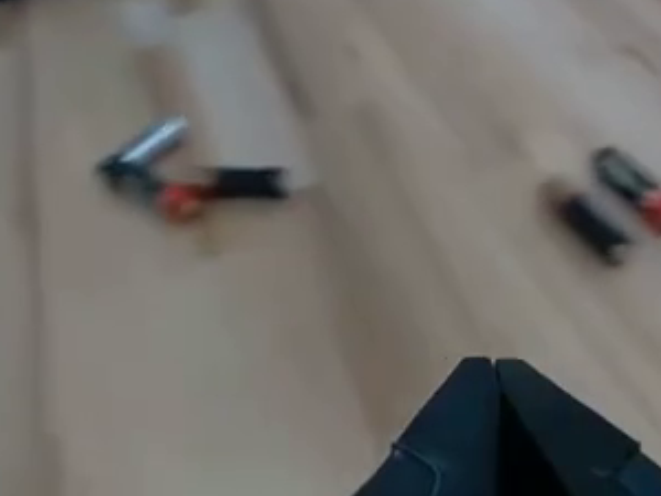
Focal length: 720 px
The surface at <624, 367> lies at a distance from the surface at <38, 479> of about 214 mm.
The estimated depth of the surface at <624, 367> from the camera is 248 mm.
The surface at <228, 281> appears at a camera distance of 317 mm.
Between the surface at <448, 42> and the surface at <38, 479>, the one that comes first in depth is the surface at <38, 479>.
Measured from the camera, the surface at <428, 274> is 297 mm away.
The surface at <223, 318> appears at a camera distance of 302 mm.
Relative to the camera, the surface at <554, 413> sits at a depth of 81 mm.
